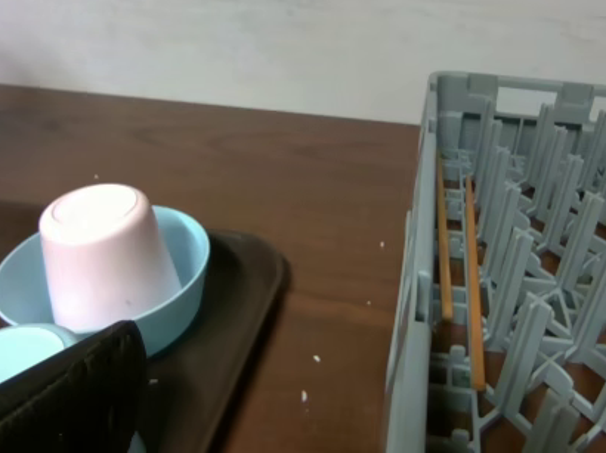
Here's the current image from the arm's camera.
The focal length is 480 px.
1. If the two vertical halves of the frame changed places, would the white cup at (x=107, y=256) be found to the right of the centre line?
Yes.
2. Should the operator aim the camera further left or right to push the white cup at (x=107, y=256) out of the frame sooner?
Right.
